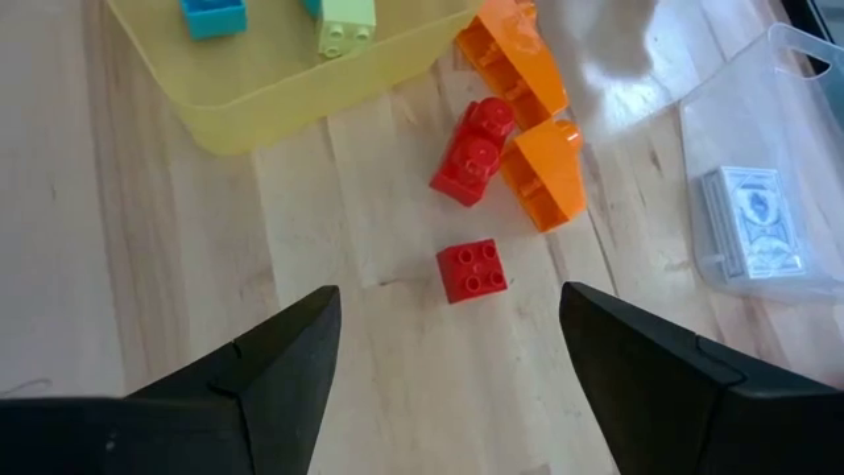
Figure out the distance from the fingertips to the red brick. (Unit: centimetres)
14.2
